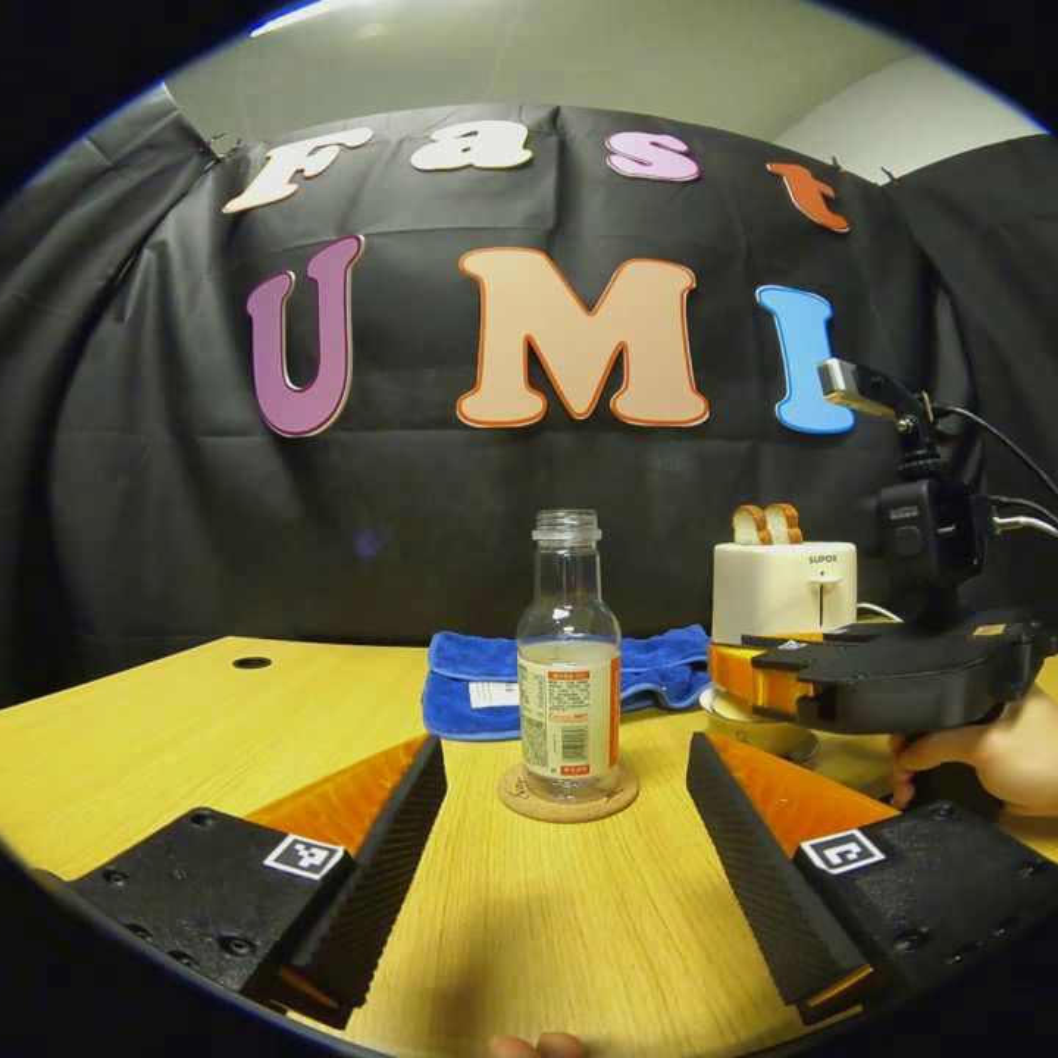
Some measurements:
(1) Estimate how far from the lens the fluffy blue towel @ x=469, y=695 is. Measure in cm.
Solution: 45.7 centimetres
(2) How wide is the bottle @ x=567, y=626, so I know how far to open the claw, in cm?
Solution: 6.1 centimetres
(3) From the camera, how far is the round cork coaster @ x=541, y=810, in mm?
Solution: 269 millimetres
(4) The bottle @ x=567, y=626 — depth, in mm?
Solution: 270 millimetres
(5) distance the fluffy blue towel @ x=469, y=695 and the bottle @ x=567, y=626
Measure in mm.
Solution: 247 millimetres
